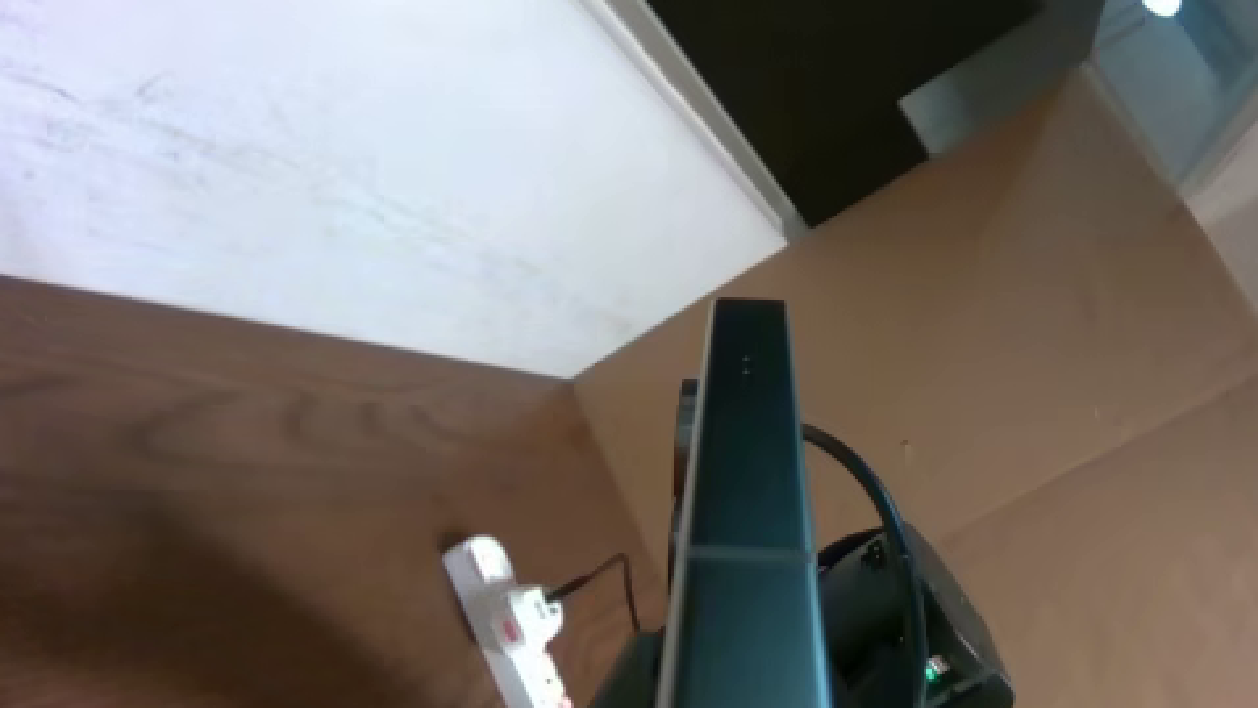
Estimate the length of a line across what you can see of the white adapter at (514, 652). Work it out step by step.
Actual span ≈ 6.2 cm
Opposite edges: (487, 665), (556, 634)
Span in the image = sqrt((556 - 487)^2 + (665 - 634)^2) = 76 px
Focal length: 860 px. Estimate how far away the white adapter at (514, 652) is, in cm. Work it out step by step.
Depth = focal length * actual span / span in the image = 860 * 6.2 / 76 = 70.2 cm
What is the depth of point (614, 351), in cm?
117.3
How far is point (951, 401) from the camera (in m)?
0.999
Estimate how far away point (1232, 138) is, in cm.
210.7
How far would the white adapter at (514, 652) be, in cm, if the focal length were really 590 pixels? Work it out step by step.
Depth = focal length * actual span / span in the image = 590 * 6.2 / 76 = 48.1 cm
